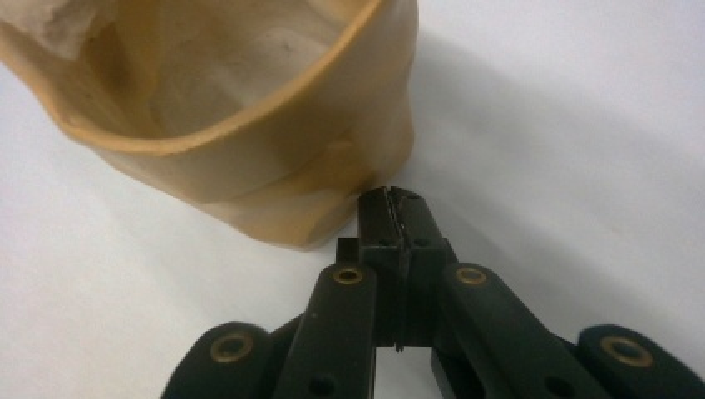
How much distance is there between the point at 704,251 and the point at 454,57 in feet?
0.316

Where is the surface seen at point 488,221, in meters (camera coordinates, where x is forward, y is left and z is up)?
(0.113, -0.042, -0.007)

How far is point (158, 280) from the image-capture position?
0.121 m

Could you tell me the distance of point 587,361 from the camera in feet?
0.181

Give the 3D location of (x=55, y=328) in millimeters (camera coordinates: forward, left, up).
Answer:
(120, 99, -43)

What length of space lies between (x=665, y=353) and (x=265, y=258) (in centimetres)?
9.9

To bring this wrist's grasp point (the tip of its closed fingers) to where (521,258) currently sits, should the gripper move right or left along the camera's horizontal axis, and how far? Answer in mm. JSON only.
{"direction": "right", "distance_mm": 42}

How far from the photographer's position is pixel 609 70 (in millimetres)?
123

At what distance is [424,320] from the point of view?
76mm

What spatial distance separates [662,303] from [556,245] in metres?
0.030

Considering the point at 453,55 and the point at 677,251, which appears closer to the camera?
the point at 677,251

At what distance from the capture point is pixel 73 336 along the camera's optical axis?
0.119 metres

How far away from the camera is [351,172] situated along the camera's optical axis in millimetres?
80

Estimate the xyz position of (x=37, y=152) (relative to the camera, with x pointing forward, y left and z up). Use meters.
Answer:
(0.144, 0.126, 0.019)

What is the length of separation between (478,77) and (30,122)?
18.0cm

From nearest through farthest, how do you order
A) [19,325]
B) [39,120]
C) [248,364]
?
1. [248,364]
2. [19,325]
3. [39,120]

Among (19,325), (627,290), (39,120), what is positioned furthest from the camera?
(39,120)

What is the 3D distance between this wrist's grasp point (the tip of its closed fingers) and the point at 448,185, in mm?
26

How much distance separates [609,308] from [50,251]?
18.3 cm

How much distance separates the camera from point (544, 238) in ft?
0.357

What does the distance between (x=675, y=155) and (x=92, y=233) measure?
0.645 feet

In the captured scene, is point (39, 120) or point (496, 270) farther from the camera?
point (39, 120)

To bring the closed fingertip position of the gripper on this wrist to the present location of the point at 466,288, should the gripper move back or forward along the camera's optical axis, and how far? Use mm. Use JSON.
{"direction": "back", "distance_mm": 46}

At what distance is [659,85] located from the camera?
0.390 feet

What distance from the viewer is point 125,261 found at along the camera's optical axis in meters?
0.124

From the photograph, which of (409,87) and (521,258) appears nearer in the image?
(521,258)

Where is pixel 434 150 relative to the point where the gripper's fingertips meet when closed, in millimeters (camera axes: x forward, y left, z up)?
(10, -19, 23)
